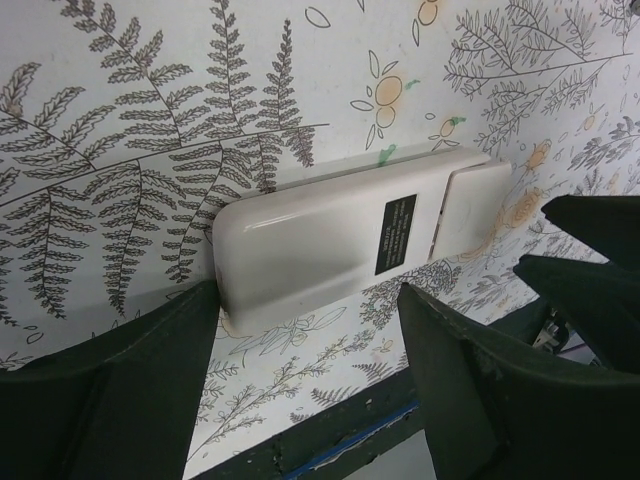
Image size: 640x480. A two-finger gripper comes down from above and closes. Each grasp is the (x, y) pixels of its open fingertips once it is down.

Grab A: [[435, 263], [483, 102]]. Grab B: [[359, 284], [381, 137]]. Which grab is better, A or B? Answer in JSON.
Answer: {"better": "B", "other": "off_balance"}

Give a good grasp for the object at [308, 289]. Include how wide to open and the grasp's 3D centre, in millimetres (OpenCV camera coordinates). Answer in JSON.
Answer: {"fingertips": [[338, 303], [353, 124]], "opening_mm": 88, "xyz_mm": [14, -7, 167]}

